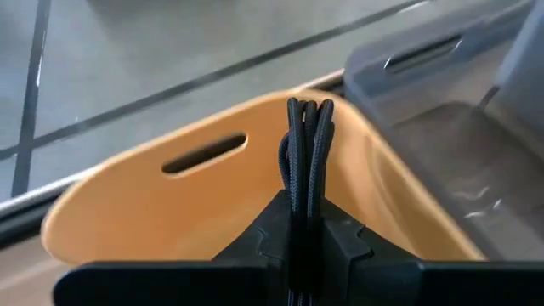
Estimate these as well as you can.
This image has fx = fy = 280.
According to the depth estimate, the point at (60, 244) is 0.12 m from the camera.
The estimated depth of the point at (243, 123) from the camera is 0.14 m.
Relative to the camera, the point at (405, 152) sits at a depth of 0.21 m.
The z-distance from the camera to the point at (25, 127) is 1.58 m.
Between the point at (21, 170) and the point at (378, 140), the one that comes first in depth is the point at (378, 140).
